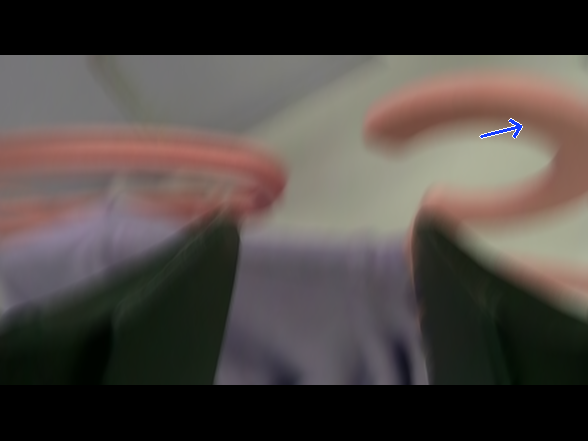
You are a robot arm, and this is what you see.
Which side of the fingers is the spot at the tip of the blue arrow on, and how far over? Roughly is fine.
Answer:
Right 0.06 meters
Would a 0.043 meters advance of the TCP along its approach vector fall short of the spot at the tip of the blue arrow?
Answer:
No
